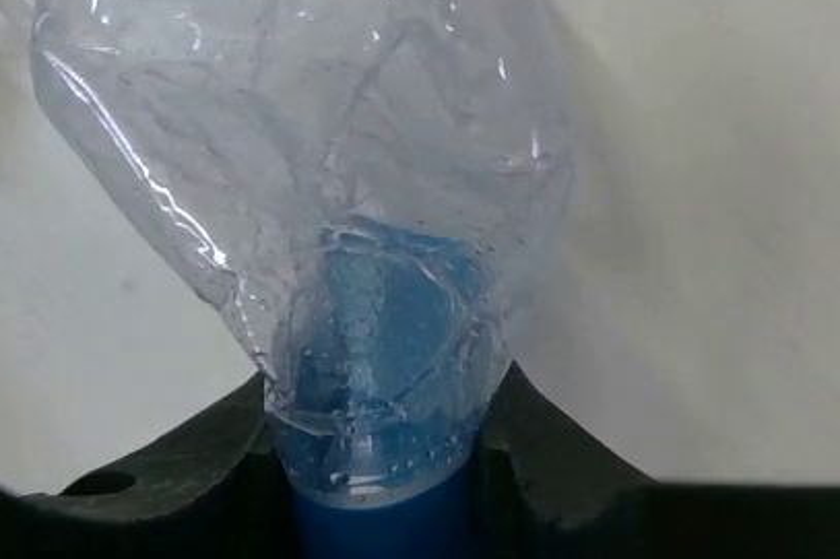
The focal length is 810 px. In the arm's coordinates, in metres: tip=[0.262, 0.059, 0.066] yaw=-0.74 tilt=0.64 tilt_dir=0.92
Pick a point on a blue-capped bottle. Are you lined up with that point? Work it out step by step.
Blue-capped bottle: at (296, 60)
Going straight down, the gripper lands at: (399, 335)
Gap right in the image ≈ -0.028 m
Gap up in the image ≈ 0.048 m
Image right, in the arm's axes = (cos(yaw), sin(yaw)) = (cos(-0.74), sin(-0.74)) = (0.738, -0.674)
Image up, in the arm's axes = (-sin(yaw), cos(yaw)) = (0.674, 0.738)
Move = gap right · image right + gap up · image up = -0.028 · (0.738, -0.674) + 0.048 · (0.674, 0.738) = (0.012, 0.054) m
Target = tip + move = (0.262, 0.059) + (0.012, 0.054) = (0.274, 0.113) m
Distance to move = √(0.012² + 0.054²) = 0.055 m
Lined up (within 0.02 m)? 0.055 ≥ 0.02, so no
